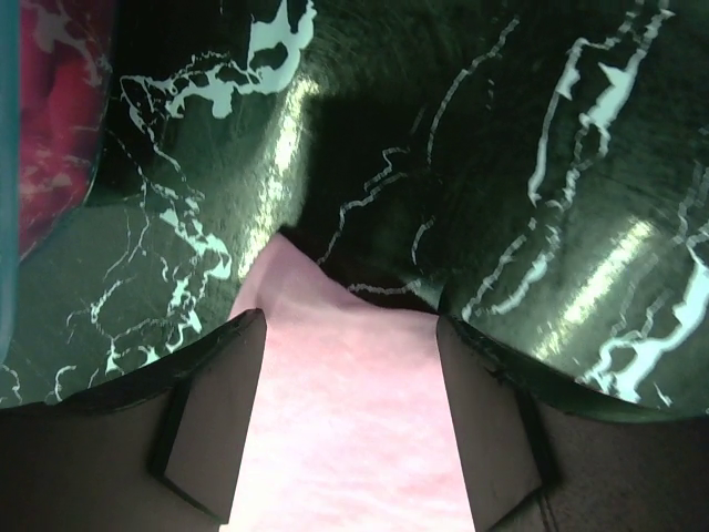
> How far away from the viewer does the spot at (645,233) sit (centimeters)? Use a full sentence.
From where the picture was taken, the spot at (645,233) is about 13.0 cm away.
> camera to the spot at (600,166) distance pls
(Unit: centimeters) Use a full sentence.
The estimated depth of the spot at (600,166) from the camera is 12.3 cm.
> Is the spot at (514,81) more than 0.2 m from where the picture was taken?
nope
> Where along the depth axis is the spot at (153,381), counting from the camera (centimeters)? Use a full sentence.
The spot at (153,381) sits 8.4 cm from the camera.
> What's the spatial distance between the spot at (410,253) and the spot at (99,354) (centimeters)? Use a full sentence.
distance from the spot at (410,253) to the spot at (99,354) is roughly 14.1 cm
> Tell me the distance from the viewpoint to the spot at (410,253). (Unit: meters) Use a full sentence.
From where the picture was taken, the spot at (410,253) is about 0.143 m away.
